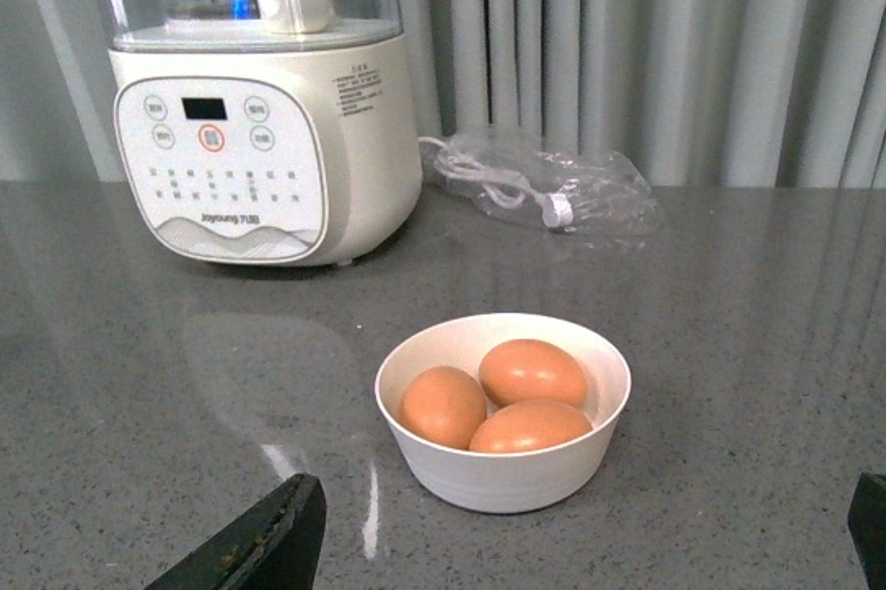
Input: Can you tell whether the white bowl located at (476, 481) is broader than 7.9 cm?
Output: yes
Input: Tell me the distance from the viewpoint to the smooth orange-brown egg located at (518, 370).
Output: It's roughly 32.6 cm from the lens.
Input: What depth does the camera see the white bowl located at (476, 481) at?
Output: Maybe 27.1 cm.
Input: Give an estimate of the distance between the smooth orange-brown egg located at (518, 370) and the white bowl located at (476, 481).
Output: It's about 7.3 cm.
